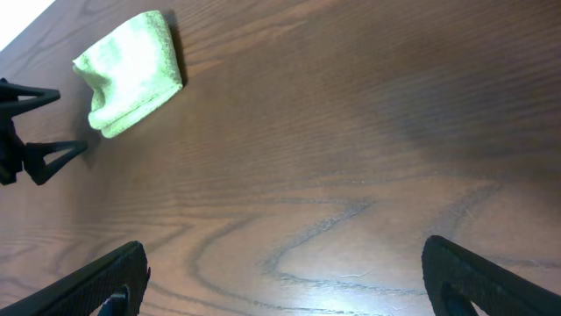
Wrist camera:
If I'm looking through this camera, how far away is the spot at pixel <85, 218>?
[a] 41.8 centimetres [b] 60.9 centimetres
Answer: [a]
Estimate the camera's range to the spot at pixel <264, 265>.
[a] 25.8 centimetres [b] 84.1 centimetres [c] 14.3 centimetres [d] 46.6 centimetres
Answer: [a]
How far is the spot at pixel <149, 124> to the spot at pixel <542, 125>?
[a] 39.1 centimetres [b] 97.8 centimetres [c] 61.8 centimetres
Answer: [a]
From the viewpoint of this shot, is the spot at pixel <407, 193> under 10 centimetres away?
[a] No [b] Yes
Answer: [a]
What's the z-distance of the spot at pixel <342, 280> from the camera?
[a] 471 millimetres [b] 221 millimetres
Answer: [b]
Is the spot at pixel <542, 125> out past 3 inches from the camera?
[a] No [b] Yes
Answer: [b]
